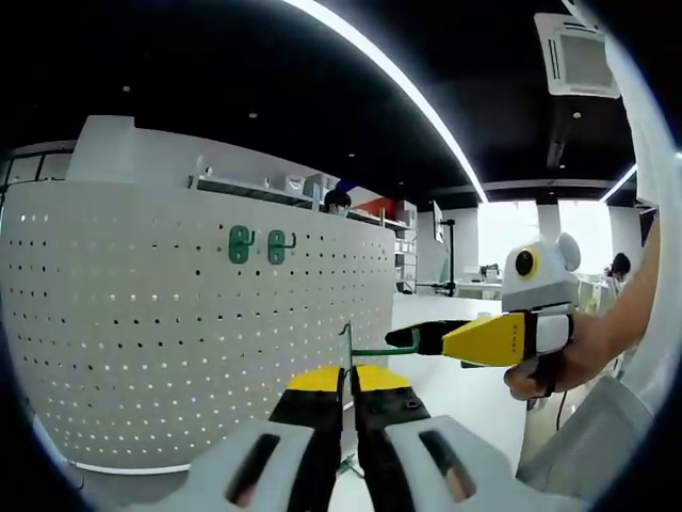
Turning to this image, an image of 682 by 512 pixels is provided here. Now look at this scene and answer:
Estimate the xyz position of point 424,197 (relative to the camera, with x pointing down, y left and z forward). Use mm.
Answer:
(-1477, -1903, 4926)

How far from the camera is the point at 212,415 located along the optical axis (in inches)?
7.97

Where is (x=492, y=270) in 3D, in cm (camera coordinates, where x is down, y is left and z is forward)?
(16.9, -264.3, 336.9)

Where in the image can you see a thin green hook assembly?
(371, 352)

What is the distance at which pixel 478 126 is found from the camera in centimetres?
233.8

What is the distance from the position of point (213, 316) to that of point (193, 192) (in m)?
0.14

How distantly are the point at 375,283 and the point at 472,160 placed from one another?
4.07 meters

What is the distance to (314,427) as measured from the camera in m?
0.06

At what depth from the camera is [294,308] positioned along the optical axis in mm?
305

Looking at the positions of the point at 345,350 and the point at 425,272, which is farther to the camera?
the point at 425,272

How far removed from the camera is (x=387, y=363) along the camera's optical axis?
491mm

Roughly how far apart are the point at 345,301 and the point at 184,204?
11.32 inches

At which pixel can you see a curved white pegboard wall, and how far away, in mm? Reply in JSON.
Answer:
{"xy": [192, 320], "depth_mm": 201}

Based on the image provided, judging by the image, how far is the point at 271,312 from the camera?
277 mm

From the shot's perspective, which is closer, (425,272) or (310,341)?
(310,341)

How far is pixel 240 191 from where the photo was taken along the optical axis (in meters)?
2.23

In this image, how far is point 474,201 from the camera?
4805 mm

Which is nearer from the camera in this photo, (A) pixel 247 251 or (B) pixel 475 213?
(A) pixel 247 251

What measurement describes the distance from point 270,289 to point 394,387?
0.755 feet
